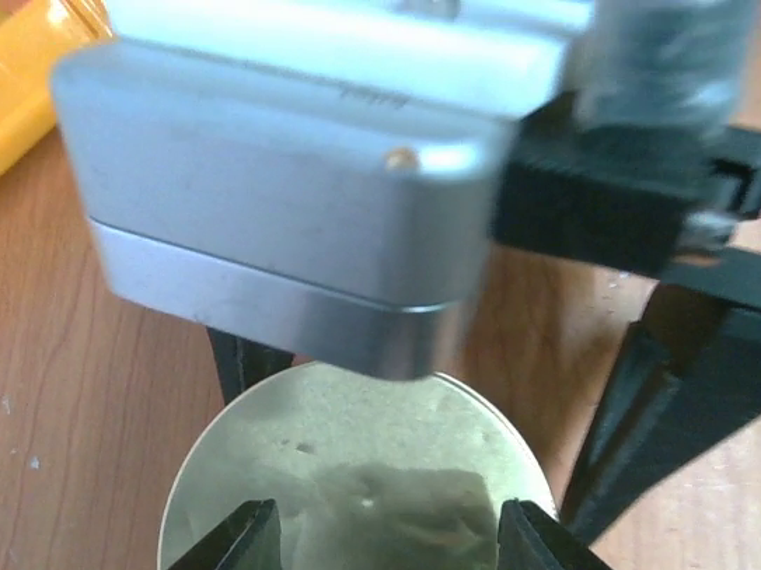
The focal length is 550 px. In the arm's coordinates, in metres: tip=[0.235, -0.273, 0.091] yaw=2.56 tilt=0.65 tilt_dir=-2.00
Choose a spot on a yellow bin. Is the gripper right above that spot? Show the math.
Yellow bin: at (2, 55)
Going straight down, the gripper lands at: (401, 523)
Error right in the image ≈ -0.128 m
Error up in the image ≈ 0.138 m
Image right, in the arm's axes = (cos(yaw), sin(yaw)) = (cos(2.56), sin(2.56)) = (-0.836, 0.549)
Image up, in the arm's axes = (-sin(yaw), cos(yaw)) = (-0.549, -0.836)
Move = error right × image right + error up × image up = -0.128 × (-0.836, 0.549) + 0.138 × (-0.549, -0.836) = (0.031, -0.186) m
Goal = tip + move = (0.235, -0.273) + (0.031, -0.186) = (0.266, -0.459) m
Distance to move = √(0.031² + (-0.186)²) = 0.189 m
Lined up (within 0.02 m)? 0.189 ≥ 0.02, so no
